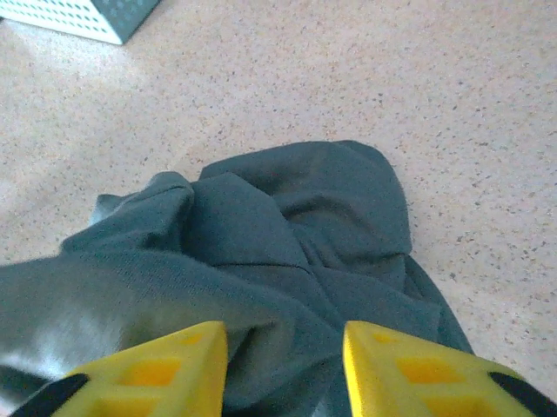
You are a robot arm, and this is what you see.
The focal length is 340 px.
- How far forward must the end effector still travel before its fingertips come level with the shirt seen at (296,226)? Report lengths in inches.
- Roughly 5.0 inches.
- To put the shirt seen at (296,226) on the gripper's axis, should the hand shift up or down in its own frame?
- Down.
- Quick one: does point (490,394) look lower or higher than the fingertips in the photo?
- Lower.
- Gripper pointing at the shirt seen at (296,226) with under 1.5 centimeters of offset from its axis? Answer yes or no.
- no
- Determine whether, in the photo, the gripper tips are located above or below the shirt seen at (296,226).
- Below.
